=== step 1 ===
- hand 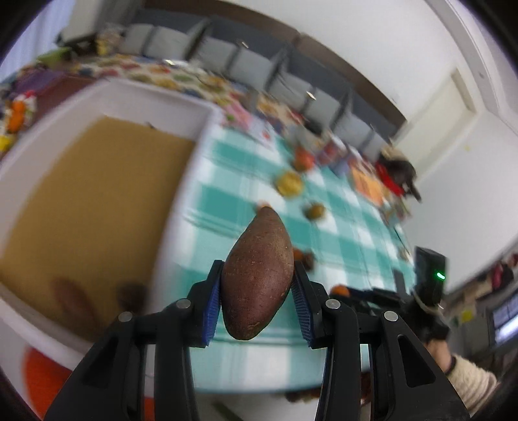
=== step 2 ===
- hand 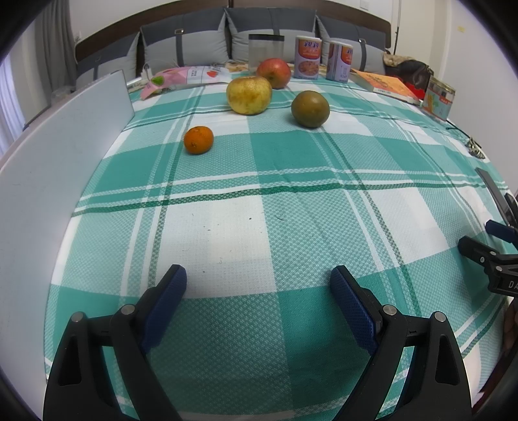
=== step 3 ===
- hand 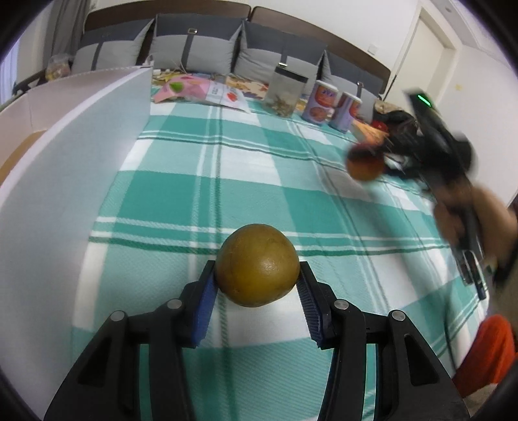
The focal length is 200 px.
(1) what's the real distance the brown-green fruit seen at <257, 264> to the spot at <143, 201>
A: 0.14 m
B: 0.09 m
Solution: A: 0.14 m
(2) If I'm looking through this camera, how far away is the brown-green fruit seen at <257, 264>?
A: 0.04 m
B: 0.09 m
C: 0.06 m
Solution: B: 0.09 m
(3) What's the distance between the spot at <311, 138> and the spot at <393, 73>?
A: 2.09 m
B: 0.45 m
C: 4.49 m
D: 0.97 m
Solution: A: 2.09 m
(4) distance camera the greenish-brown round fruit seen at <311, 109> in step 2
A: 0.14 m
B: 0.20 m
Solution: B: 0.20 m
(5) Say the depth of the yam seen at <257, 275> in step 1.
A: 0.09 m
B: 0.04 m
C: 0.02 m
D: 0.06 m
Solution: A: 0.09 m
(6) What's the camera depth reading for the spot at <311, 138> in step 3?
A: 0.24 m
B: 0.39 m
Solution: B: 0.39 m
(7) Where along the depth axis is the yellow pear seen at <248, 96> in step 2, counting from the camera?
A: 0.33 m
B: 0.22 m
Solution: B: 0.22 m
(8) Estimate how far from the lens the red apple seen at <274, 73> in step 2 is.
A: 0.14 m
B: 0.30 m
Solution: B: 0.30 m
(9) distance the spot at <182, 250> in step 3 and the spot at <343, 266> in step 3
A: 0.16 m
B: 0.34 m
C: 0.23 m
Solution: A: 0.16 m
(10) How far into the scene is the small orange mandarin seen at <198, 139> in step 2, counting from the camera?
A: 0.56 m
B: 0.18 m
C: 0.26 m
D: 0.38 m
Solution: B: 0.18 m
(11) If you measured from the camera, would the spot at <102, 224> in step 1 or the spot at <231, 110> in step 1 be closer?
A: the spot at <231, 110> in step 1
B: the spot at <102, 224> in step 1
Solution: B: the spot at <102, 224> in step 1
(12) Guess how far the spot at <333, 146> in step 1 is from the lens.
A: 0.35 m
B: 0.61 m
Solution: B: 0.61 m
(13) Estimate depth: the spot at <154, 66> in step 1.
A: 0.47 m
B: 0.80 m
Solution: B: 0.80 m
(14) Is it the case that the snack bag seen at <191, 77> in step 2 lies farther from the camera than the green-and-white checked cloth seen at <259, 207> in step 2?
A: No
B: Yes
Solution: B: Yes
